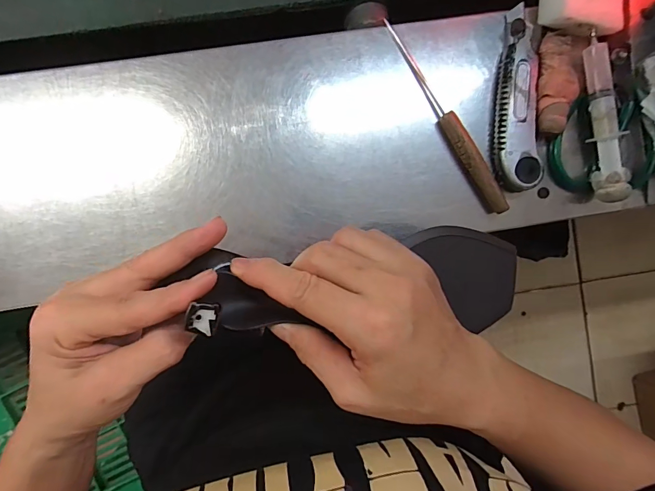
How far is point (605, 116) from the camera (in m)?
0.347
